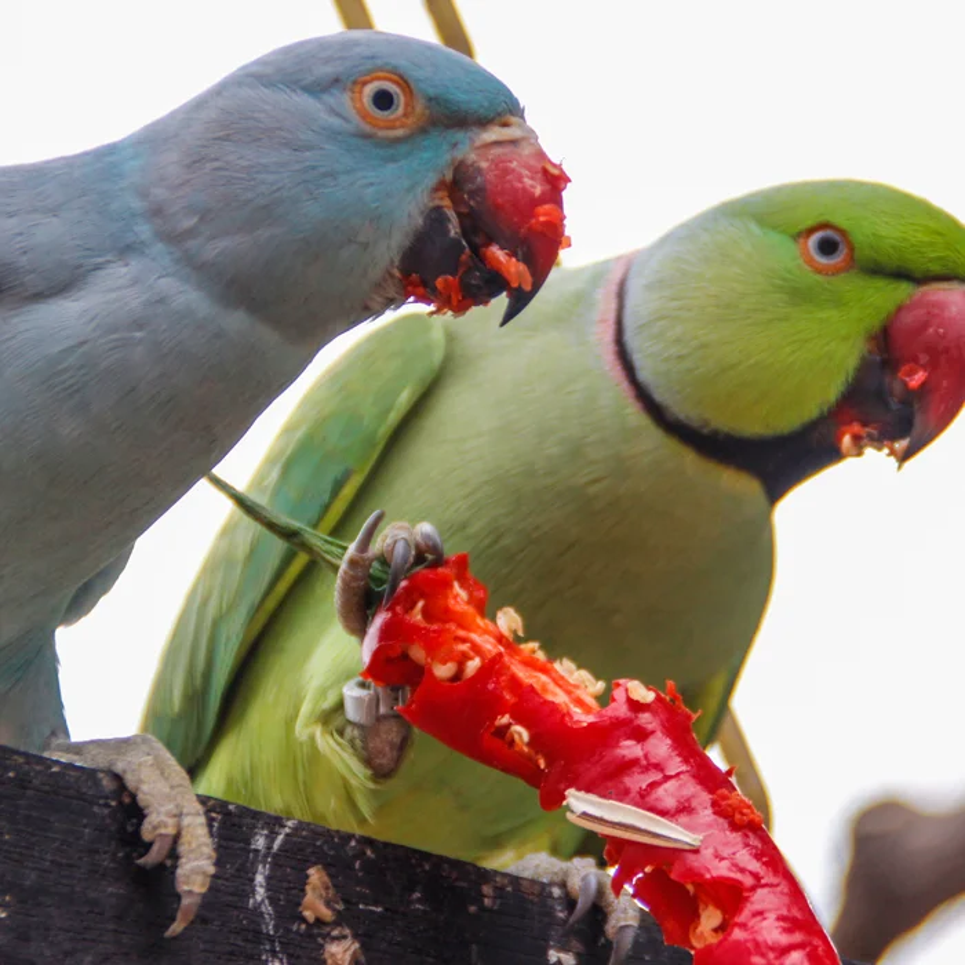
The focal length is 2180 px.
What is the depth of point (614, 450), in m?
0.38
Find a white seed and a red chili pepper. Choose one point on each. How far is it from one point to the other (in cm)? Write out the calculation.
White seed: pixel (626, 822), depth ≈ 25.0 cm
Red chili pepper: pixel (598, 761), depth ≈ 25.7 cm
Offset across the image ≈ 0.7 cm
Depth offset = 25.7 - 25.0 = 0.7 cm
Total distance = √(offset across the image² + depth offset²) = √(0.7² + 0.7²) = 1.0 cm
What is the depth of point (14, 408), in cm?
29.7
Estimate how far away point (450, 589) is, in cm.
27.6
